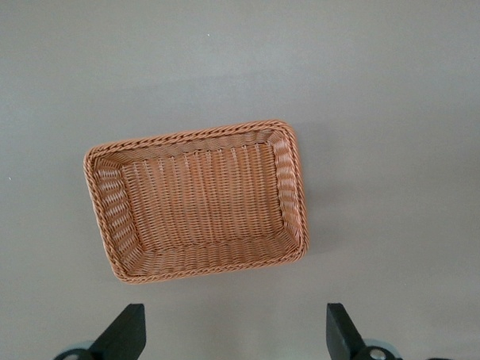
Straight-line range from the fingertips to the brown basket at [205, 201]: 0.412 metres.
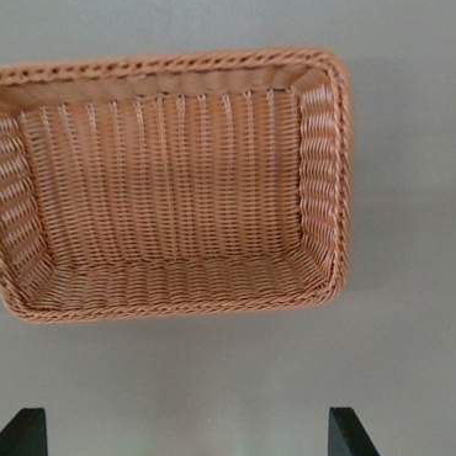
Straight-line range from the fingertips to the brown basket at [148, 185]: 0.352 metres.
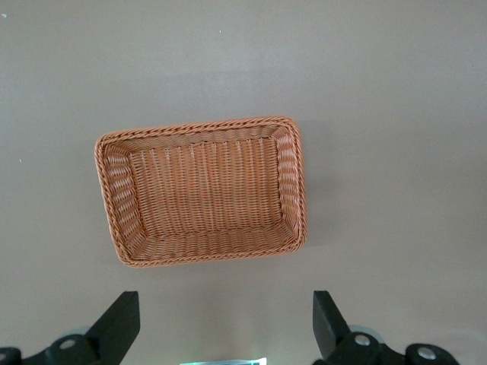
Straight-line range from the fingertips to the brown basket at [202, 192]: 0.409 metres.
